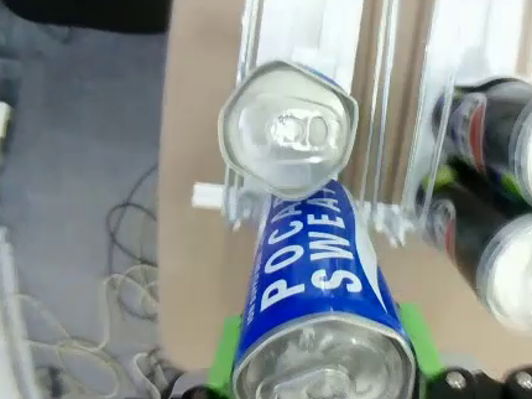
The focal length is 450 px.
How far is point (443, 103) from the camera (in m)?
0.293
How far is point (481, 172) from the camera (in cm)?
22.4
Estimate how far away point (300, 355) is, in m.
0.108
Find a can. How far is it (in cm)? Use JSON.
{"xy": [323, 376], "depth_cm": 10.7}
